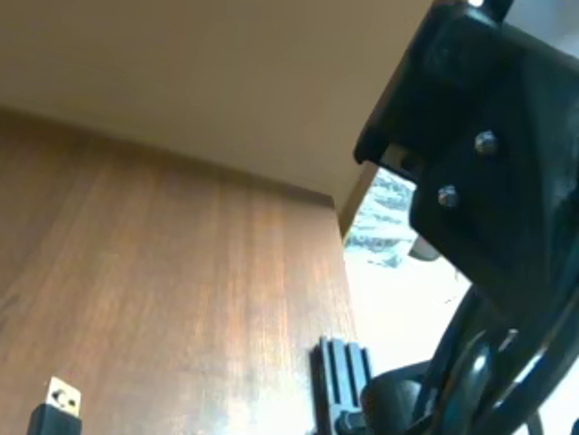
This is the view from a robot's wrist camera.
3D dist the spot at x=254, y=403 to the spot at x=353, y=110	48.5 centimeters
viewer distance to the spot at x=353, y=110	90.0 centimeters
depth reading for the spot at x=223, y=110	89.6 centimeters
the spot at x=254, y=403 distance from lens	58.5 centimeters
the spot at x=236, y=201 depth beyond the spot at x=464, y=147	68.6 centimeters
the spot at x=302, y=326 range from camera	70.0 centimeters
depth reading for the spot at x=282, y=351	65.5 centimeters
